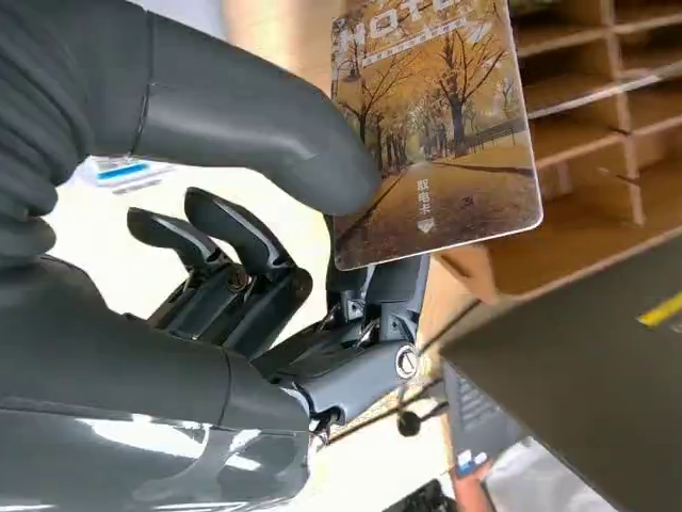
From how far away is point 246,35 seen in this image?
0.241 meters

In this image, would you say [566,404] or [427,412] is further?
[427,412]

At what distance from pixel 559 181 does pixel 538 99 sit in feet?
0.267

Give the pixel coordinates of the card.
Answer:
(434, 128)

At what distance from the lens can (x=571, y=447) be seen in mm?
282

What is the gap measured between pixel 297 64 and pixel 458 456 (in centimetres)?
46.4

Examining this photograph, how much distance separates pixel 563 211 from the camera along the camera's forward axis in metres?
0.276

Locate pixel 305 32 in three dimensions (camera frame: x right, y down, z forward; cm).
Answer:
(-1.9, -12.1, 25.2)

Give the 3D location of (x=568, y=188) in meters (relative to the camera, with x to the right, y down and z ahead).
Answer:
(0.147, -0.044, 0.288)

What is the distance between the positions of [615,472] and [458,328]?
0.632 ft

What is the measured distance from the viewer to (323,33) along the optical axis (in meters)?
0.256

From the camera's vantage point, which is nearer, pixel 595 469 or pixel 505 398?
pixel 595 469

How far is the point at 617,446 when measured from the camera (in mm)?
272

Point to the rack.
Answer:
(636, 118)

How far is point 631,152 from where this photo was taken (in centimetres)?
23.3

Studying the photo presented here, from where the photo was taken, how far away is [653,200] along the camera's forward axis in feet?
0.891

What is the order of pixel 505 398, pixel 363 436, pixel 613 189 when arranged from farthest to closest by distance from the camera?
pixel 363 436 > pixel 505 398 > pixel 613 189

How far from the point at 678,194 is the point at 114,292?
0.349 metres

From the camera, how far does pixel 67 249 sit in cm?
25.4
